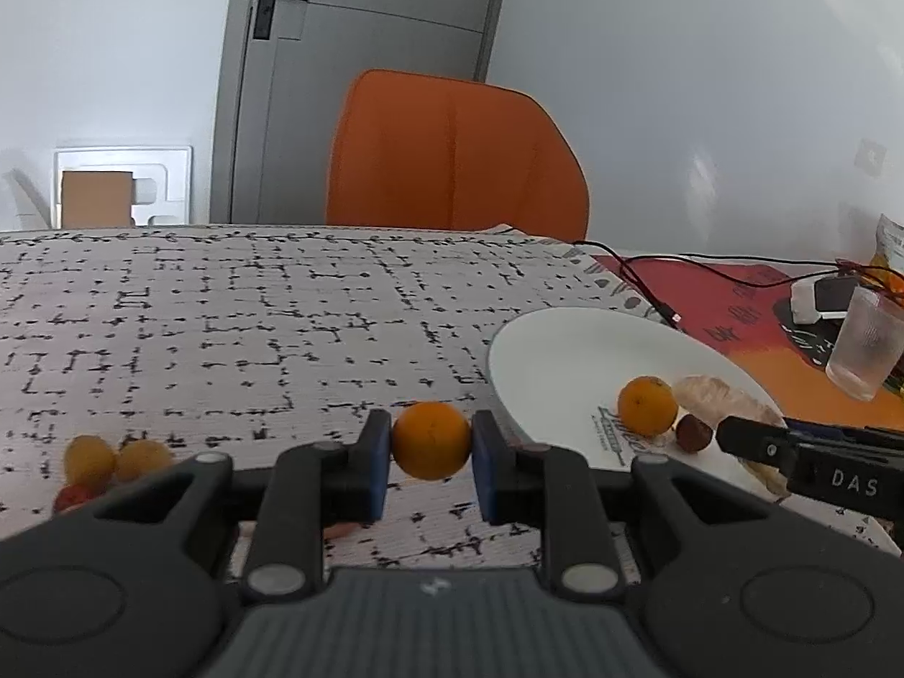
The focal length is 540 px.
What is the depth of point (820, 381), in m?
0.452
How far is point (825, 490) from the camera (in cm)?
15.2
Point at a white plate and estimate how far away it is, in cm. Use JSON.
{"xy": [561, 366], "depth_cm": 35.0}
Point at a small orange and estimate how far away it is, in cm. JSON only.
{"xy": [429, 433], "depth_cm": 13.1}
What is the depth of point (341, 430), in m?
0.279
